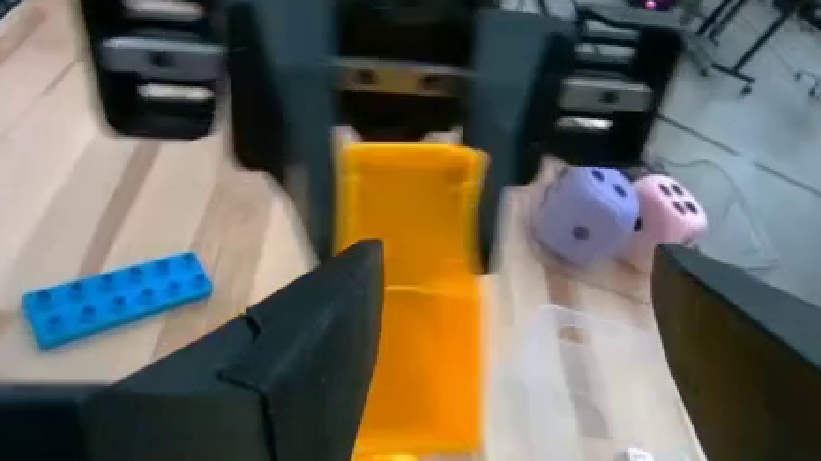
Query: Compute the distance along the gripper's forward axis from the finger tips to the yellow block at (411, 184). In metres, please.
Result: Approximately 0.029 metres
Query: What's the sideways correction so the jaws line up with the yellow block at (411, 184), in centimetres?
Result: Left: 2.2 centimetres
